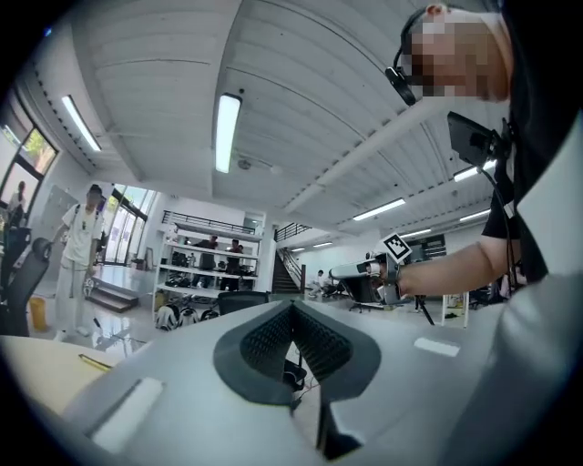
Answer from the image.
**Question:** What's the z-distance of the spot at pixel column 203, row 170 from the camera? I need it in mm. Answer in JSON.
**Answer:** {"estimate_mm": 2313}

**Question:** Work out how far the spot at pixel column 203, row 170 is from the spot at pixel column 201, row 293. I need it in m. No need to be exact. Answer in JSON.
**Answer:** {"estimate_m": 2.33}

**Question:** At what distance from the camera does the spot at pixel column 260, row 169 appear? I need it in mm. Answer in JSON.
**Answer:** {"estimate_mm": 2384}

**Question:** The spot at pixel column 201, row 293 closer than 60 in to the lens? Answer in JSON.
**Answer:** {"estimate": false}

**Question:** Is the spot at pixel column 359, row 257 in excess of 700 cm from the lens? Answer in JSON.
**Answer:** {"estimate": false}

